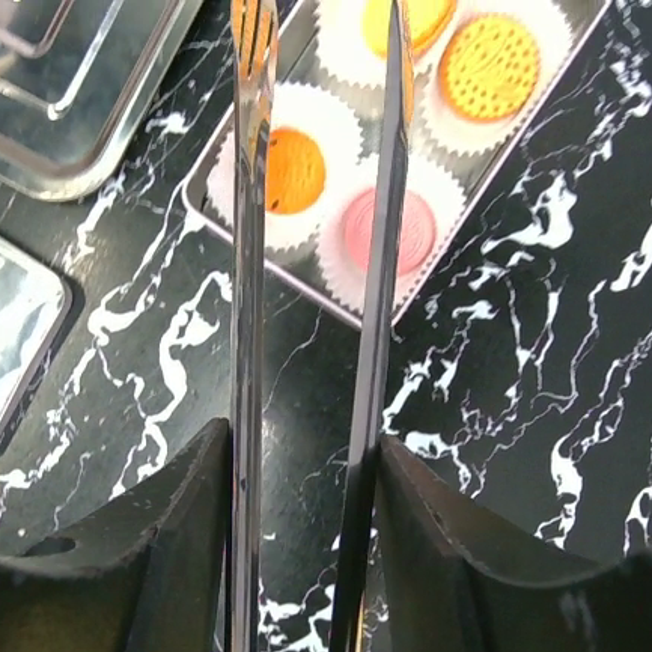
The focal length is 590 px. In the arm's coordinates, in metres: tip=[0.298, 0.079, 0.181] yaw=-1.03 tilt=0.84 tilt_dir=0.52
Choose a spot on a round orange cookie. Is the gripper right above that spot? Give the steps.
Round orange cookie: at (491, 56)
Where the gripper would land: (303, 393)
Offset right in the picture ~ 0.095 m
Offset up in the picture ~ 0.168 m
Picture right, in the arm's axes = (cos(yaw), sin(yaw)) = (cos(-1.03), sin(-1.03)) = (0.515, -0.857)
Picture up, in the arm's axes = (-sin(yaw), cos(yaw)) = (0.857, 0.515)
Move = offset right * picture right + offset up * picture up = 0.095 * (0.515, -0.857) + 0.168 * (0.857, 0.515) = (0.193, 0.005) m
Goal = tip + move = (0.298, 0.079) + (0.193, 0.005) = (0.491, 0.084) m
Length of the move = sqrt(0.193**2 + 0.005**2) = 0.193 m
Lined up (within 0.02 m)? 0.193 >= 0.02, so no
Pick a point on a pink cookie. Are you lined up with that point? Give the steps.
Pink cookie: at (417, 234)
Where the gripper would land: (303, 393)
Offset right in the picture ~ 0.060 m
Offset up in the picture ~ 0.082 m
Picture right, in the arm's axes = (cos(yaw), sin(yaw)) = (cos(-1.03), sin(-1.03)) = (0.515, -0.857)
Picture up, in the arm's axes = (-sin(yaw), cos(yaw)) = (0.857, 0.515)
Move = offset right * picture right + offset up * picture up = 0.060 * (0.515, -0.857) + 0.082 * (0.857, 0.515) = (0.101, -0.009) m
Goal = tip + move = (0.298, 0.079) + (0.101, -0.009) = (0.399, 0.070) m
Length of the move = sqrt(0.101**2 + (-0.009)**2) = 0.101 m
Lined up (within 0.02 m)? 0.101 >= 0.02, so no
